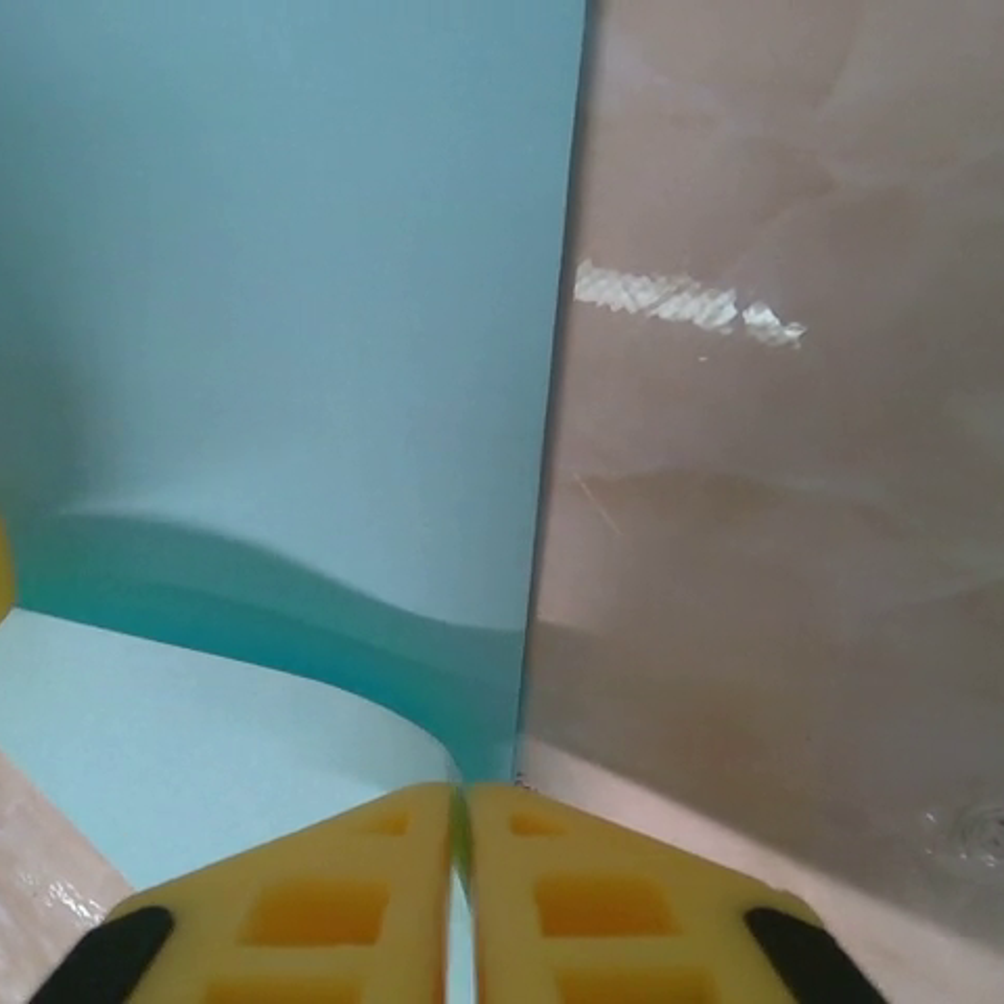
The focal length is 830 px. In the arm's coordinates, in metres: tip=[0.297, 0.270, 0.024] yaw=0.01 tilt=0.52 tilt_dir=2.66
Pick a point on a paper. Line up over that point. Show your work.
Paper: at (214, 262)
Going straight down, the gripper lands at: (515, 761)
Gap right in the image ≈ -0.040 m
Gap up in the image ≈ 0.063 m
Image right, in the arm's axes = (cos(yaw), sin(yaw)) = (cos(0.01), sin(0.01)) = (1.000, 0.010)
Image up, in the arm's axes = (-sin(yaw), cos(yaw)) = (-0.010, 1.000)
Move = gap right × image right + gap up × image up = -0.040 × (1.000, 0.010) + 0.063 × (-0.010, 1.000) = (-0.041, 0.063) m
Target = tip + move = (0.297, 0.270) + (-0.041, 0.063) = (0.256, 0.333) m
Distance to move = √((-0.041)² + 0.063²) = 0.075 m
Lined up to begin with (within 0.02 m)? 0.075 ≥ 0.02, so no
